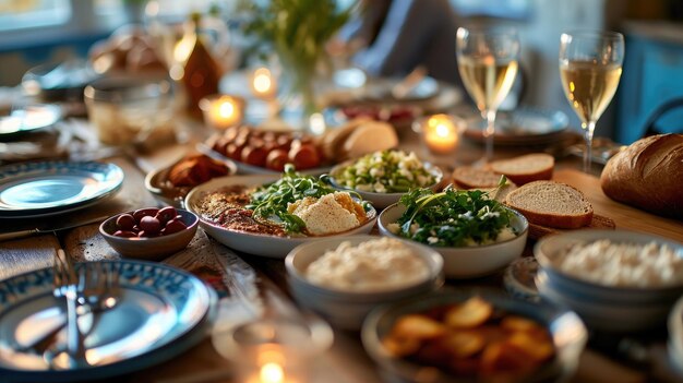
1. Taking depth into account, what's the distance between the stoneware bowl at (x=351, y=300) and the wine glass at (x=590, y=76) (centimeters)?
About 54.3 cm.
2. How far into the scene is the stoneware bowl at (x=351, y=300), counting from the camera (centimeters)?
About 111.9 cm.
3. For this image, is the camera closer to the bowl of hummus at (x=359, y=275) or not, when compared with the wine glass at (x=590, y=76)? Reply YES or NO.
YES.
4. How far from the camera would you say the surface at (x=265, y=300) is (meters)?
About 1.231 m.
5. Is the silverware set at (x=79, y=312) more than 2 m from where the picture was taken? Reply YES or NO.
NO.
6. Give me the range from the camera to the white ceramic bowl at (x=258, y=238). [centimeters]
About 131.1 cm.
